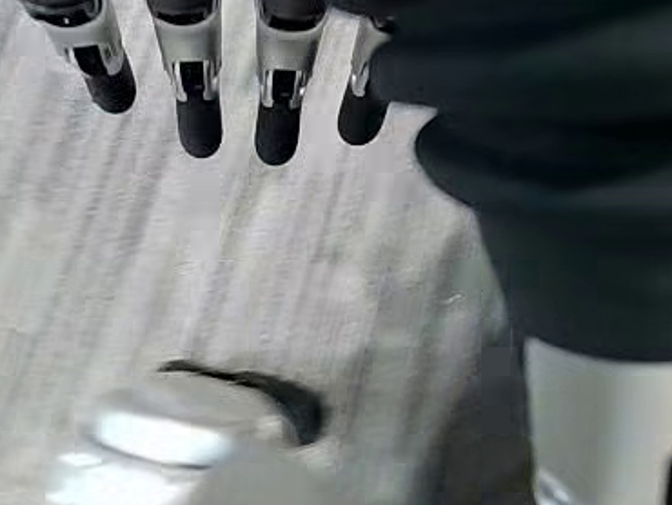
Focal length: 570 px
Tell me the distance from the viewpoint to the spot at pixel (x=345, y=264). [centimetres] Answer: 57.0cm from the camera.
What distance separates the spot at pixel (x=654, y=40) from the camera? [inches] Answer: It's about 2.0in away.
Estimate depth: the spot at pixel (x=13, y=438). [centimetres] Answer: Roughly 46.2cm.
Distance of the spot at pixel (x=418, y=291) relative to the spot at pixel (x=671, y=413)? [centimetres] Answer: They're about 51.6cm apart.
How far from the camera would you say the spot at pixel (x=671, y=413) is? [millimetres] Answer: 70mm, roughly.
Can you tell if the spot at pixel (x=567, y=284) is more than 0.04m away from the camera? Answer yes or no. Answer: Yes.
